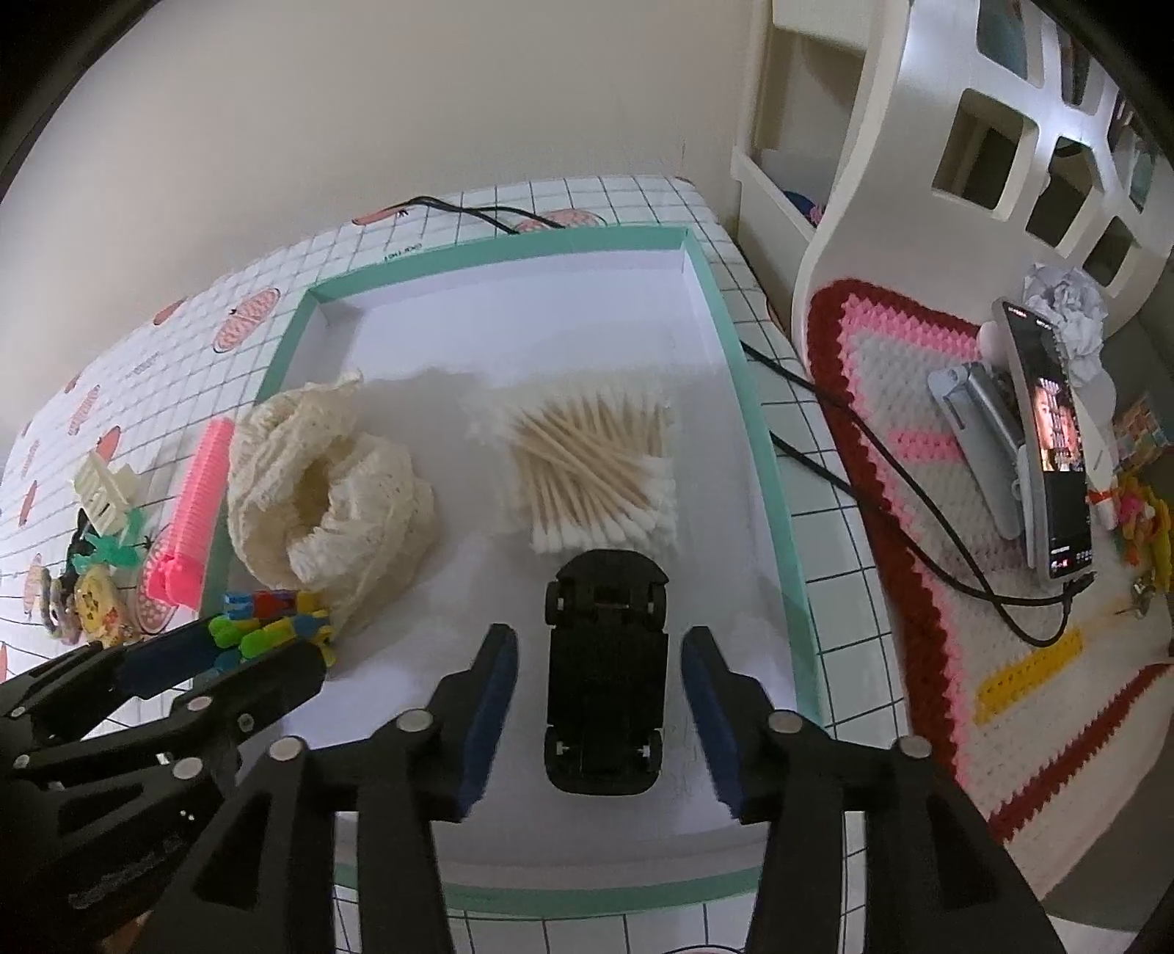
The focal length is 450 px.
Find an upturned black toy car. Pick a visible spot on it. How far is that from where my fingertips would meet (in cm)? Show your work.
Where the fingertips would meet: at (596, 639), depth ≈ 12.9 cm
Upturned black toy car: at (604, 672), depth ≈ 9.8 cm
Ahead = object depth − fingertip depth = 9.8 − 12.9 = -3.1 cm
Right of the fingertips ≈ 0.2 cm
Down from the fingertips ≈ -0.1 cm
Total distance = √(ahead² + right² + down²) = √((-3.1)² + 0.2² + (-0.1)²) = 3.1 cm
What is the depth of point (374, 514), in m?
0.145
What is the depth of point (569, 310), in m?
0.215
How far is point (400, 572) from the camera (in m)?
0.152
